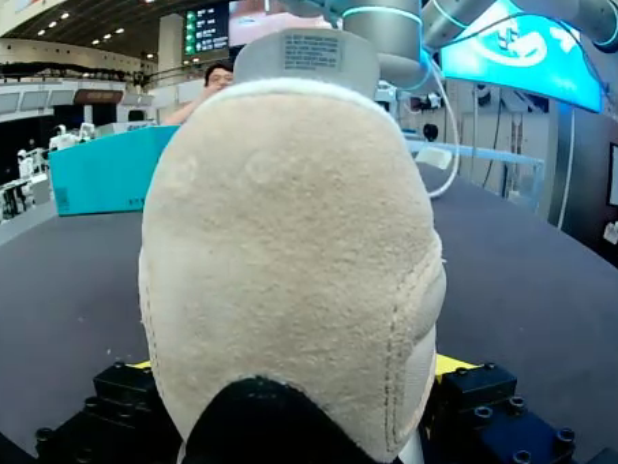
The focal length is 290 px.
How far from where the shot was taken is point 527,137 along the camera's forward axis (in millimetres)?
2612

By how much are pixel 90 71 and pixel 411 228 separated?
27.982 feet

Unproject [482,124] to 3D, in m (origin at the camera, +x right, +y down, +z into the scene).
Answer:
(2.574, -1.615, 3.530)

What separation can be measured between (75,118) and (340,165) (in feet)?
25.166

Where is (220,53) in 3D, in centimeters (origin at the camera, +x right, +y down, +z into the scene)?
(-212.1, -432.2, 578.8)

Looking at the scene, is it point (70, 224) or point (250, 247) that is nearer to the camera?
point (250, 247)

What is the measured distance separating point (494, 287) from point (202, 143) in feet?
0.774

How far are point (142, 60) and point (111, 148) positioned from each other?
27.772 ft

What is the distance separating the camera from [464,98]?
373.3cm

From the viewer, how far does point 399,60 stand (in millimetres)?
283

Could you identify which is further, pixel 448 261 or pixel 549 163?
pixel 549 163

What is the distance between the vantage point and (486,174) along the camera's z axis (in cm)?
345.3

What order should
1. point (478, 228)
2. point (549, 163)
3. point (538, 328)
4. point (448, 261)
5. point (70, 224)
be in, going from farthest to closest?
point (549, 163)
point (70, 224)
point (478, 228)
point (448, 261)
point (538, 328)

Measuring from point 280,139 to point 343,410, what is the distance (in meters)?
0.053

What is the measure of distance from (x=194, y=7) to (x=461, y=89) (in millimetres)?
6459

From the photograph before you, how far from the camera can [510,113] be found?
2868 mm

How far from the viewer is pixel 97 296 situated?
0.190m

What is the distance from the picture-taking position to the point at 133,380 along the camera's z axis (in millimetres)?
67

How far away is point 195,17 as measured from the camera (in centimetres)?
534.2

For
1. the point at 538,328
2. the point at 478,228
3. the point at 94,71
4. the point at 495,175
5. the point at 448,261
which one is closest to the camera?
the point at 538,328

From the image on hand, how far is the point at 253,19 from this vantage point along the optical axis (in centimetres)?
528.3

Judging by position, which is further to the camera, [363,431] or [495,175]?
[495,175]

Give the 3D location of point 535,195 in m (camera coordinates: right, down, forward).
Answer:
(2.025, -0.343, 1.986)
